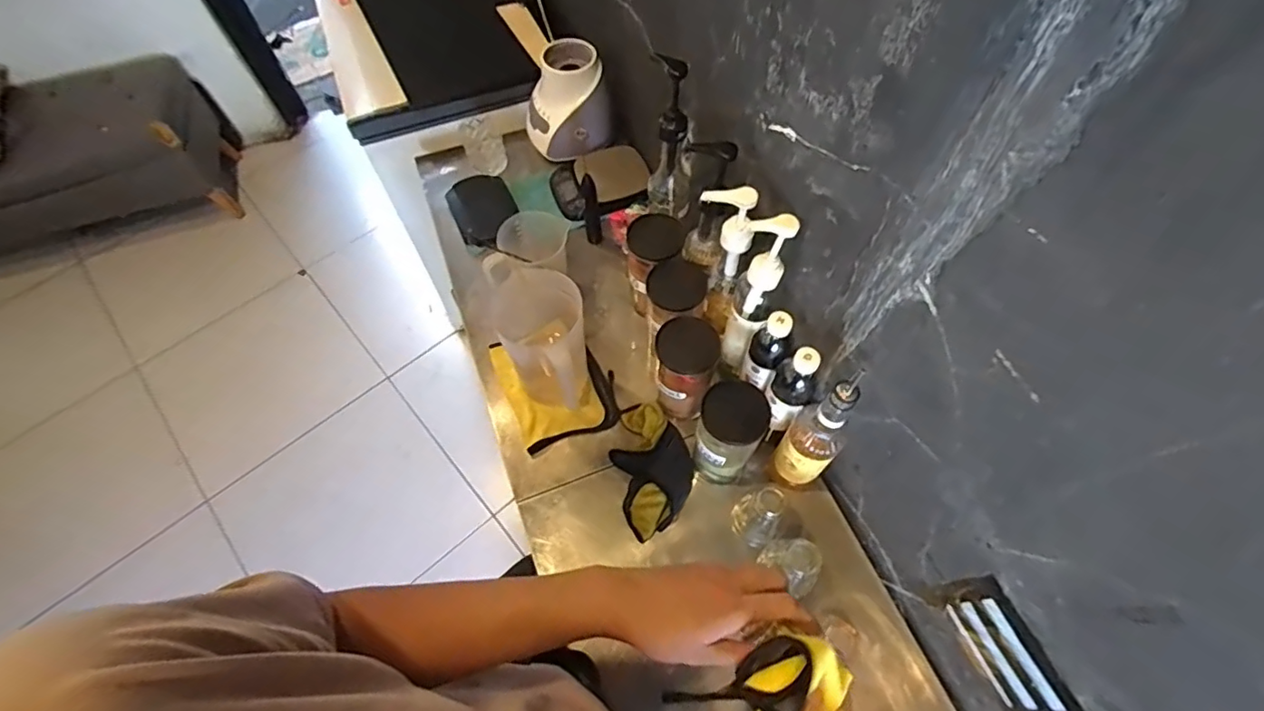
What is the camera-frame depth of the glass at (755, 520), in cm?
81.6
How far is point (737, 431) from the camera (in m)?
0.775
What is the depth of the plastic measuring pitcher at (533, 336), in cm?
87.3
